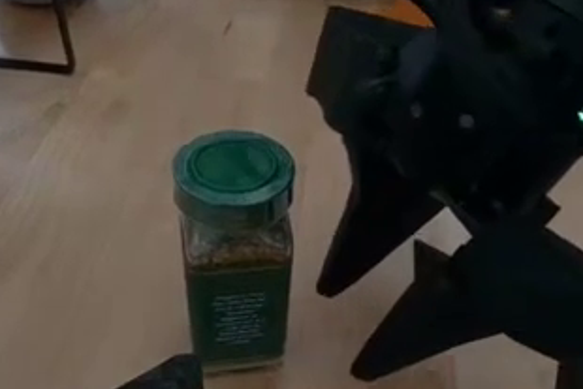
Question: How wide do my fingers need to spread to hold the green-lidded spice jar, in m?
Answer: 0.041 metres wide.

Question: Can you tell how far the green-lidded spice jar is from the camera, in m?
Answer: Its depth is about 0.226 metres.

